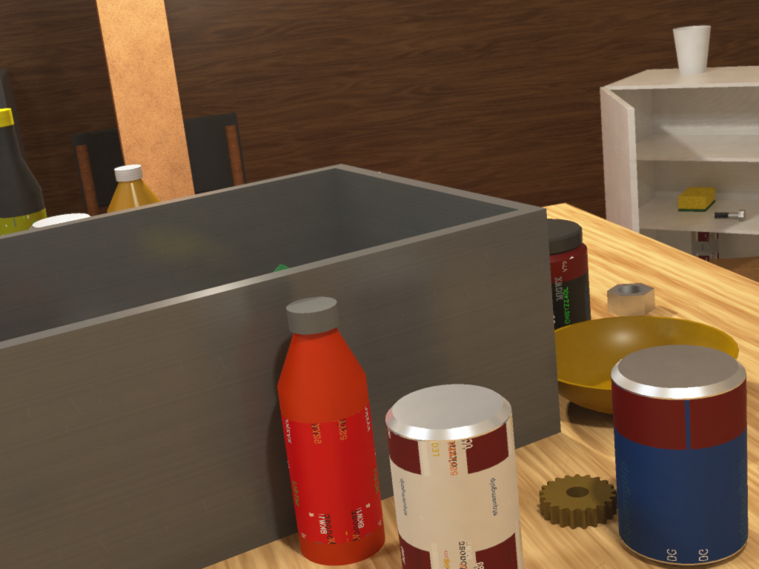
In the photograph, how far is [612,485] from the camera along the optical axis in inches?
27.22

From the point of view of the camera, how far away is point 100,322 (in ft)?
2.003

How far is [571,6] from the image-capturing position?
4.002 meters

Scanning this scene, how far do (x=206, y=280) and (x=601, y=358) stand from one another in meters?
0.344

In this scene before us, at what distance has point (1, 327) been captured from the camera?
0.867 m

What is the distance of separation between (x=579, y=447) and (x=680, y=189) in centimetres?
217.9

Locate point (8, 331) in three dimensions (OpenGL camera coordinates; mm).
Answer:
(-296, -38, -870)

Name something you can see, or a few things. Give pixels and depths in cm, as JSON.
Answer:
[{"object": "nut", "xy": [631, 299], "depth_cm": 102.2}, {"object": "can", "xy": [681, 454], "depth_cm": 59.3}]

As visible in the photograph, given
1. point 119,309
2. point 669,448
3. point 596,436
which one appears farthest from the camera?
point 119,309

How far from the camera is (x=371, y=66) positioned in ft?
12.884

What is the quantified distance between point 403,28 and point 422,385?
3.332 meters

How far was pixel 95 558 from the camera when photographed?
636 mm

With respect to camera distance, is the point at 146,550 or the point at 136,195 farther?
the point at 136,195

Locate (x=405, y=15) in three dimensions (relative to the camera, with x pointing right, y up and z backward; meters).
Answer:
(0.092, 0.963, -3.901)

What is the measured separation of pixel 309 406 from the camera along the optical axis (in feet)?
2.067

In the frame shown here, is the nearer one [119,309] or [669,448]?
[669,448]

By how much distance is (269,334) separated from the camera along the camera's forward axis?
2.181 feet

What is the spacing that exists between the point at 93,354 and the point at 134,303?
312mm
